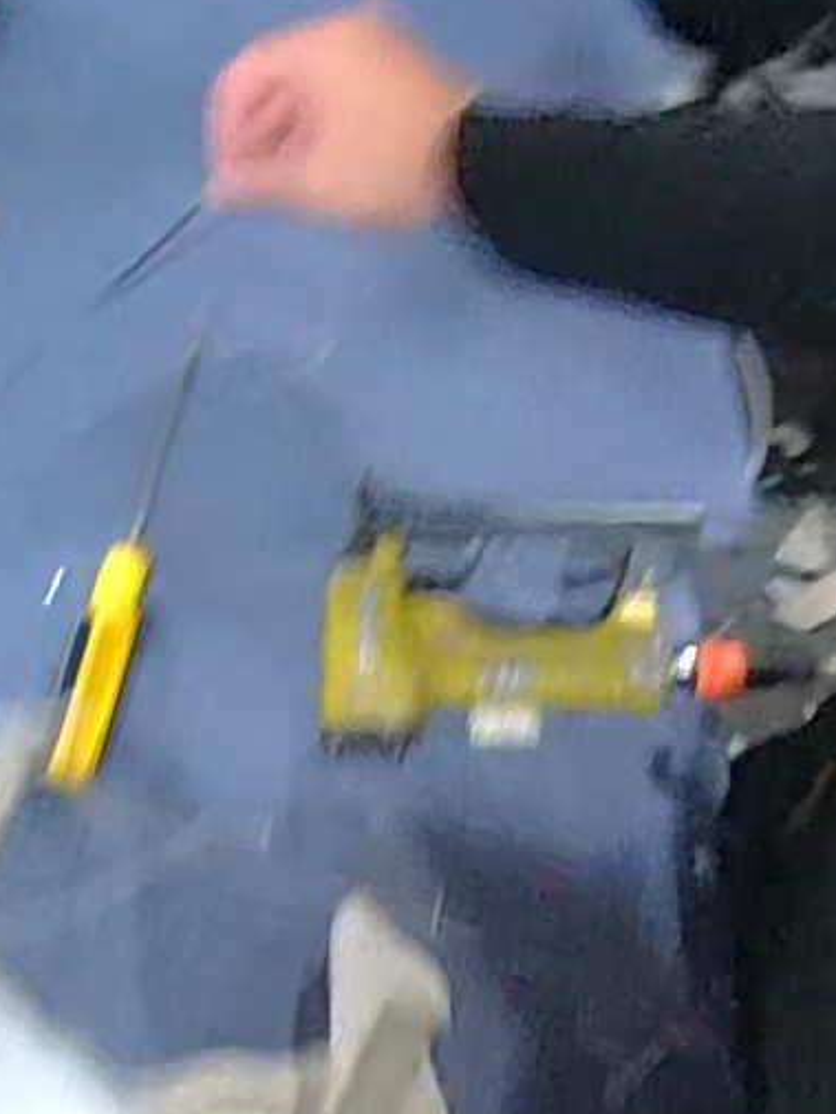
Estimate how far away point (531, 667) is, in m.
0.648
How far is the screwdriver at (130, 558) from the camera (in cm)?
68.4
